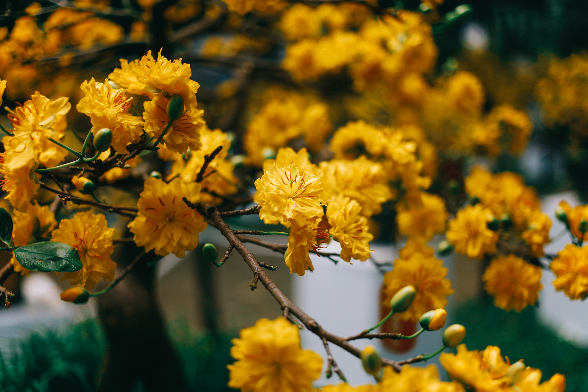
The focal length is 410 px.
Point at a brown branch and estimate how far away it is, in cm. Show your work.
Pixel: (273, 287)
Edge pixels: (183, 199), (398, 370)
Apparent size = √((398 − 183)² + (370 − 199)²) = 275 px
Physical size ≈ 13.0 cm
Distance = focal length × physical size / apparent size = 410 × 13.0 / 275 = 19.4 cm
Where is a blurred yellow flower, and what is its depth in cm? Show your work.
Pixel: (167, 217)
Edge pixels: (164, 255), (170, 181)
Apparent size = √((170 − 164)² + (255 − 181)²) = 74 px
Physical size ≈ 4.1 cm
Distance = focal length × physical size / apparent size = 410 × 4.1 / 74 = 22.7 cm
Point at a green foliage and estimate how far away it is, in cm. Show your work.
Pixel: (48, 257)
Edge pixels: (14, 254), (80, 260)
Apparent size = √((80 − 14)² + (260 − 254)²) = 66 px
Physical size ≈ 3.5 cm
Distance = focal length × physical size / apparent size = 410 × 3.5 / 66 = 21.7 cm
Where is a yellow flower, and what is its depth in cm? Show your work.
Pixel: (156, 78)
Edge pixels: (114, 70), (199, 86)
Apparent size = √((199 − 114)² + (86 − 70)²) = 86 px
Physical size ≈ 4.3 cm
Distance = focal length × physical size / apparent size = 410 × 4.3 / 86 = 20.5 cm
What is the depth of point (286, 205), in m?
0.202
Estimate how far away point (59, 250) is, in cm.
21.3
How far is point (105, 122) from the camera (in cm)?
20.2
